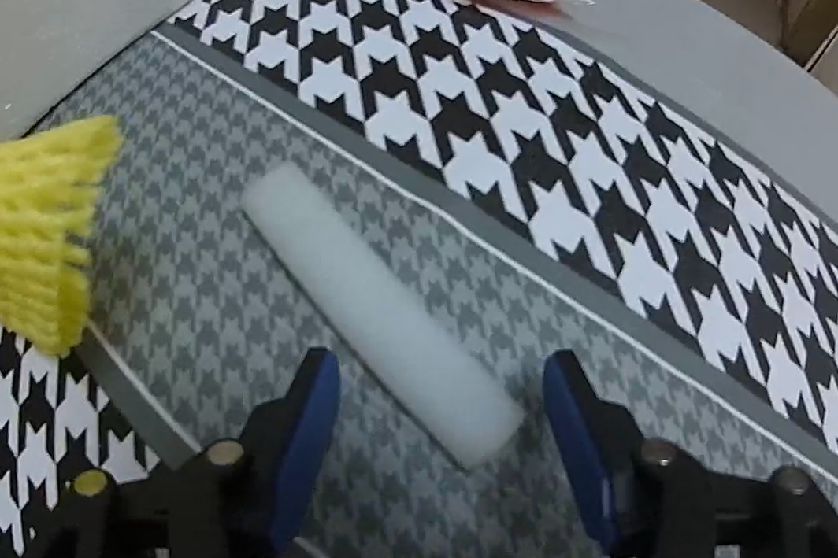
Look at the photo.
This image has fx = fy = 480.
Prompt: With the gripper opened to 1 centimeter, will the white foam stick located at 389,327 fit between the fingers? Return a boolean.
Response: False

